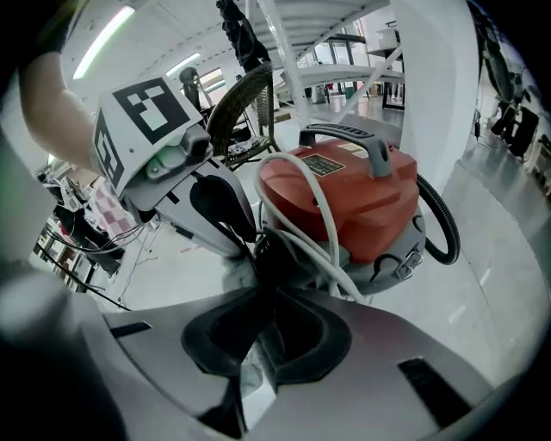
### what's the real distance the spot at (160, 214) to the spot at (360, 270)
(A) 5.6 inches
(B) 8.5 inches
(C) 13.1 inches
(D) 20.0 inches
(B)

### What's nearer the camera in this picture, the spot at (160, 214) or the spot at (360, 270)?
(A) the spot at (160, 214)
(B) the spot at (360, 270)
(A)

### What's the distance from my viewpoint to the spot at (268, 201)?
(A) 2.6 inches
(B) 5.6 inches
(B)

### how far is it the spot at (268, 201) to the spot at (306, 275)
(A) 6.8 inches
(B) 25.3 inches
(C) 3.6 inches
(D) 13.1 inches
(C)

### Checking: how far is the spot at (377, 130) from the spot at (304, 275)?
(A) 41.3 inches
(B) 29.0 inches
(C) 58.8 inches
(D) 20.4 inches
(A)

### Depth of the spot at (295, 277) from the viewer?
(A) 5.2 inches
(B) 8.1 inches
(C) 3.4 inches
(A)

### How far away from the viewer does the spot at (304, 275) sit?
(A) 5.2 inches
(B) 11.2 inches
(C) 1.1 inches
(D) 2.4 inches
(A)

### What's nearer the camera in this picture, the spot at (377, 130) or the spot at (306, 275)?
(A) the spot at (306, 275)
(B) the spot at (377, 130)
(A)

